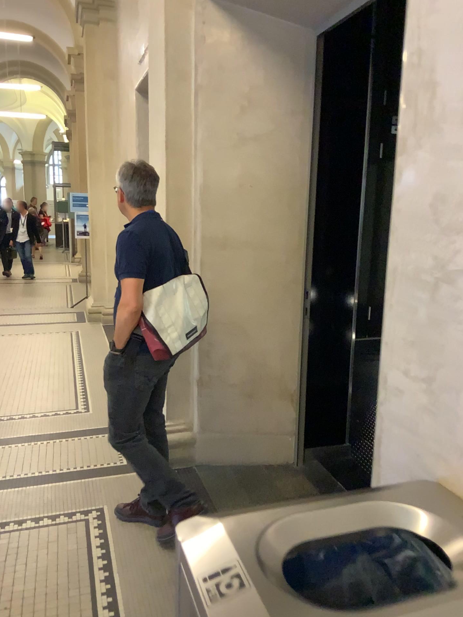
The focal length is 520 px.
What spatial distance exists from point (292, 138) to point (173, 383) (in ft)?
5.26

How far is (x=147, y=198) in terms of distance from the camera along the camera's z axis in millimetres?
2327

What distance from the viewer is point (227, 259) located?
303cm

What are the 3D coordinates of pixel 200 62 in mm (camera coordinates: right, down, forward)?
(-171, -1348, 2829)

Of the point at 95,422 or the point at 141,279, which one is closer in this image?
the point at 141,279

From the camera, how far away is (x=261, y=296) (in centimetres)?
307

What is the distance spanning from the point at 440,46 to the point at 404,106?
0.14m

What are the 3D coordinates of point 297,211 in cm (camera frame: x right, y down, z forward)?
(38, -56, 298)

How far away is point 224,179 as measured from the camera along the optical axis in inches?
116

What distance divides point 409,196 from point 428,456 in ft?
1.91

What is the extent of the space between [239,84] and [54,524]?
8.24 ft

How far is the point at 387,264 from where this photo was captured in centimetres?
128

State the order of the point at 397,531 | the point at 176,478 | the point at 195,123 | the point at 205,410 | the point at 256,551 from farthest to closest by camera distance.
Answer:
the point at 205,410, the point at 195,123, the point at 176,478, the point at 397,531, the point at 256,551

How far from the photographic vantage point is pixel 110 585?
7.17ft

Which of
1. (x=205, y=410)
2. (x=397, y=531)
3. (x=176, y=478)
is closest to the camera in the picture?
(x=397, y=531)

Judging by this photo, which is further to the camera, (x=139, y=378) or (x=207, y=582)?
(x=139, y=378)

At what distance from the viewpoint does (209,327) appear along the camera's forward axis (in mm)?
3085

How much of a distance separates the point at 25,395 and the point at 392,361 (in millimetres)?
3743

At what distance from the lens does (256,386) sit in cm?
318

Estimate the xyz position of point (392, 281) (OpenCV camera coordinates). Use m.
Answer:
(0.39, -0.07, 1.25)

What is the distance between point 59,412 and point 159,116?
2.34 m

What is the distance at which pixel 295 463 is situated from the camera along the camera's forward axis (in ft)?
10.8

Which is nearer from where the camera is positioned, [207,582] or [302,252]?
[207,582]
